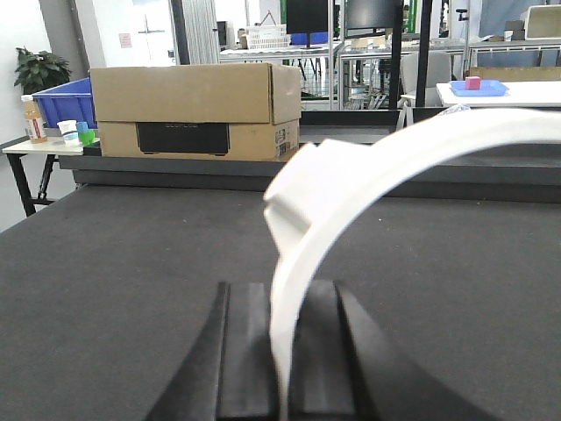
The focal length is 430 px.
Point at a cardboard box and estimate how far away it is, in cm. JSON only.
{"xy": [207, 111], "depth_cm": 99.4}
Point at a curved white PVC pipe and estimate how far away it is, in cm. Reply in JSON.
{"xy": [331, 180], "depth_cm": 9.3}
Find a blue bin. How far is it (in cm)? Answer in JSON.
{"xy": [68, 101], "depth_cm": 170.2}
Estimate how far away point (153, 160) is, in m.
1.040
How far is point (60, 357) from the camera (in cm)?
56.1
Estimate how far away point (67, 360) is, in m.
0.555
